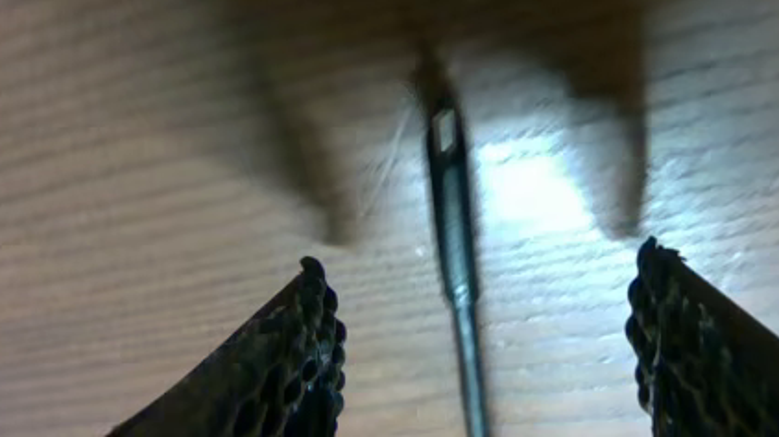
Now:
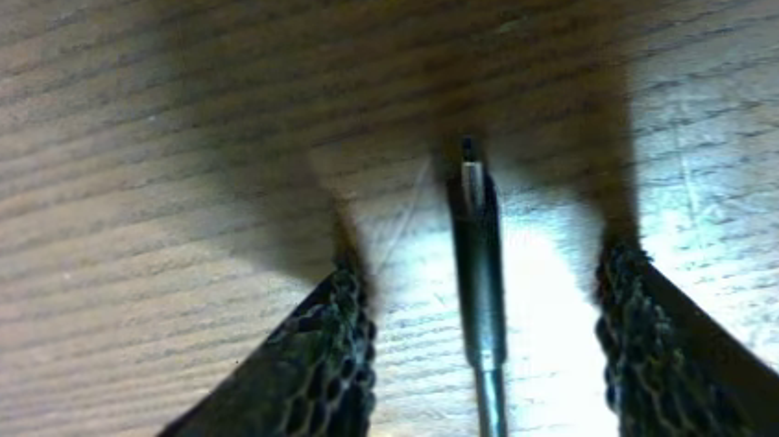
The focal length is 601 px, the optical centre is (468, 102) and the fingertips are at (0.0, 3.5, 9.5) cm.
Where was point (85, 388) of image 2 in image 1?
[102, 322]
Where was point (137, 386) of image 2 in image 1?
[147, 321]
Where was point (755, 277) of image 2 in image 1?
[716, 228]
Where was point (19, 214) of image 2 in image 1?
[40, 160]
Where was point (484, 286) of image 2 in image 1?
[455, 234]
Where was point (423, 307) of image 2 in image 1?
[407, 251]
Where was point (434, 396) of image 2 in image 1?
[419, 336]
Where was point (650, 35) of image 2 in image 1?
[612, 2]
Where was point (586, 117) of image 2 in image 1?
[551, 76]
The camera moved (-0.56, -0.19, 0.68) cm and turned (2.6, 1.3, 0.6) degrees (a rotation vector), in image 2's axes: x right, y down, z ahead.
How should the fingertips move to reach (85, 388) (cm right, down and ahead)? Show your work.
Match in image 1: (102, 322)
Lens distortion: small
Without the rotation = (102, 322) rotated by (-2.6, -1.3, -0.6) degrees = (79, 361)
Parallax in y = 361 - 388 = -27 px
Pixels from centre = 361 - 102 = 259 px
Depth = (focal length * move down - pixels from centre * move ahead) / parallax = (601 * (-0.19) - 259 * 0.68) / (-27) = (-114.19 - 176.12) / (-27) = -290.31 / (-27) = 10.8 cm
Right of the camera = (x - centre x) * depth / focal length = (85 - 468) * 10.8 / 601 = -6.9 cm
Down from the camera = (y - centre y) * depth / focal length = (388 - 102) * 10.8 / 601 = 5.1 cm
Offset = (right, down, depth) - fingertips = (-6.9, 5.1, 10.8) - (0.0, 3.5, 9.5) = (-6.9, 1.6, 1.3) cm
Between the fingers? no
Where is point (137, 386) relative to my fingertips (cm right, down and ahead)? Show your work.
Match in image 1: (147, 321)
Lens distortion: small
Without the rotation = (147, 321) rotated by (-2.6, -1.3, -0.6) degrees = (126, 359)
Parallax in y = 359 - 386 = -27 px
Pixels from centre = 359 - 102 = 257 px
Depth = (focal length * move down - pixels from centre * move ahead) / parallax = (601 * (-0.19) - 257 * 0.68) / (-27) = (-114.19 - 174.76) / (-27) = -288.95 / (-27) = 10.7 cm
Right of the camera = (x - centre x) * depth / focal length = (137 - 468) * 10.7 / 601 = -5.9 cm
Down from the camera = (y - centre y) * depth / focal length = (386 - 102) * 10.7 / 601 = 5.1 cm
Offset = (right, down, depth) - fingertips = (-5.9, 5.1, 10.7) - (0.0, 3.5, 9.5) = (-5.9, 1.6, 1.2) cm
Between the fingers? no
